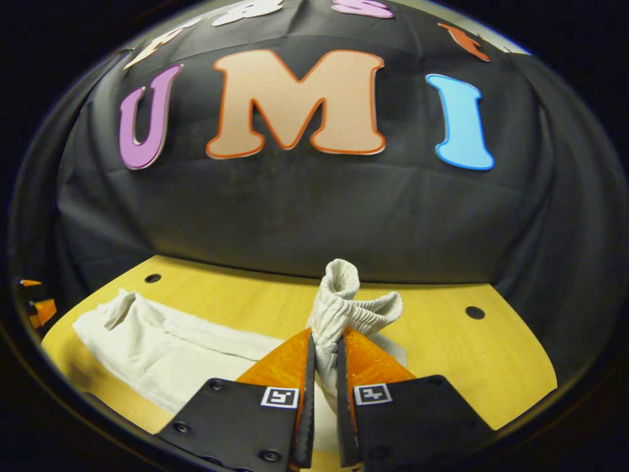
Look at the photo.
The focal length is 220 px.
If I'm looking through this camera, how far away is the spot at (346,192)? Measure in centimeters.
Answer: 46
What's the z-distance of the spot at (208,123) from the camera? Measure in centimeters.
Answer: 38
Estimate the distance from the camera to the spot at (174,153). Measure in centimeters.
Answer: 41
In this picture, how far from the camera is the spot at (287,224)? Measure in centimeters.
Answer: 49
So how far away from us is the spot at (152,192) in this picture? Measure in centimeters.
Answer: 47
Estimate how far from the lens the spot at (302,162) is. Measure in centimeters.
Answer: 43
